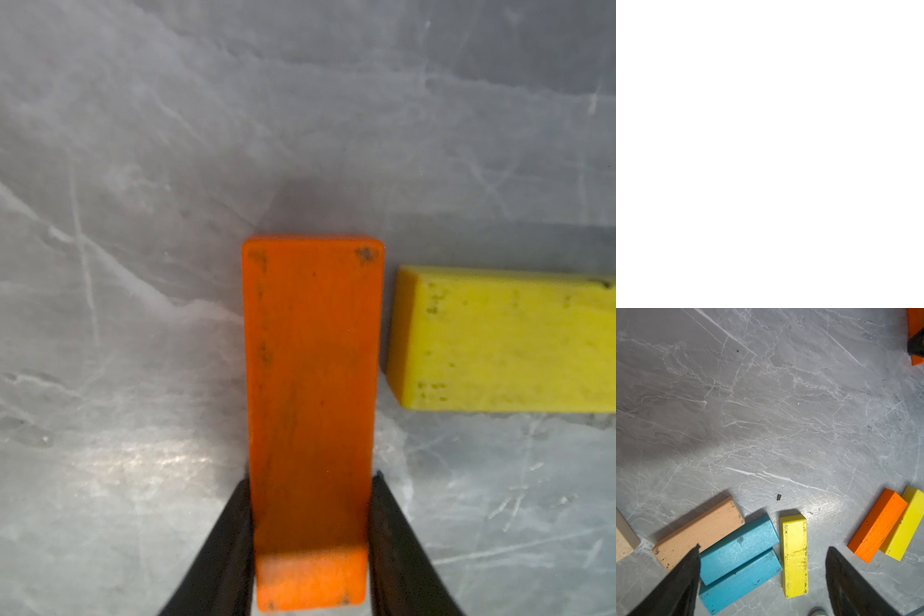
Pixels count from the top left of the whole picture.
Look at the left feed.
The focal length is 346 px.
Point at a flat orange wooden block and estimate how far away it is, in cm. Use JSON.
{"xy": [311, 399], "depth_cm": 7.7}
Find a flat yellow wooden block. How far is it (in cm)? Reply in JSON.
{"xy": [578, 347], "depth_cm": 7.8}
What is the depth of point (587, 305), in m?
0.08
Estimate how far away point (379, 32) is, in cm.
7.4
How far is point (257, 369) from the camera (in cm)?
7.5
